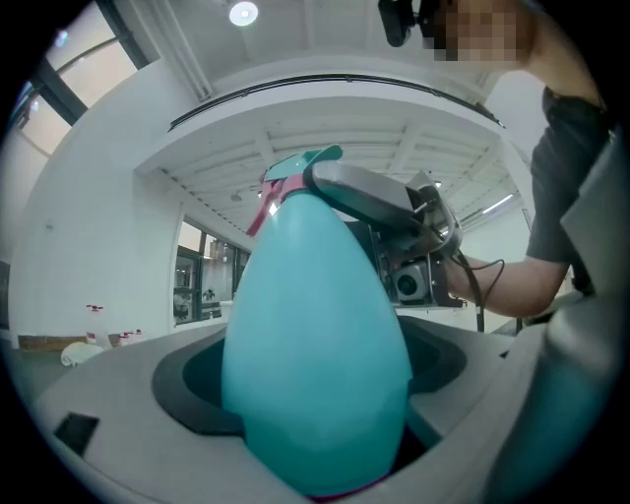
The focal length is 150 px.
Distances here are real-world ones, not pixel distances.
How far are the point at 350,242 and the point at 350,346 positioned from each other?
4.5 cm

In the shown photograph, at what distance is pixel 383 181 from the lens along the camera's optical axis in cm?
9.2

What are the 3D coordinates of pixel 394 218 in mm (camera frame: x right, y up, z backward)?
(56, 24, -99)

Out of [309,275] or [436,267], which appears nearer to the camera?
[309,275]

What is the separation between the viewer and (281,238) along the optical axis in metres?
0.069

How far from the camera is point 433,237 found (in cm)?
10.3

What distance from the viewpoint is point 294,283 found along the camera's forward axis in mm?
56

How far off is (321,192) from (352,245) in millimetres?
49

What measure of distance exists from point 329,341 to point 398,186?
4.26 inches

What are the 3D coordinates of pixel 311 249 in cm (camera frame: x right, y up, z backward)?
(-0.2, 0.1, -6.4)

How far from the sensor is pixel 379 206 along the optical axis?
0.092 m

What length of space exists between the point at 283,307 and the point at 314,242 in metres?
0.031

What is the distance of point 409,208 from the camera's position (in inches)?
3.63

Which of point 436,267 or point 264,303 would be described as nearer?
point 264,303

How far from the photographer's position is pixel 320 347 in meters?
0.045

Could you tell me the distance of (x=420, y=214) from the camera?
0.104m
